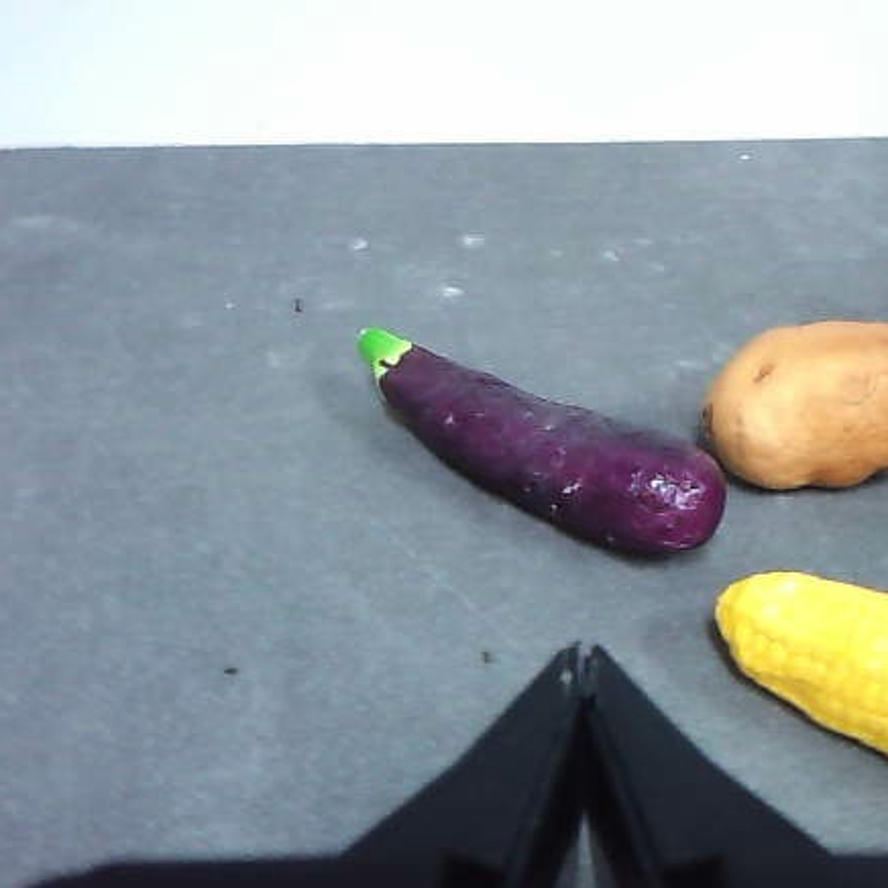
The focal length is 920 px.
If the potato is to end up where the eggplant is now, must it go left or right in the camera view?
Left.
Would a small move of the gripper to the camera's left take it farther from the potato?
Yes.
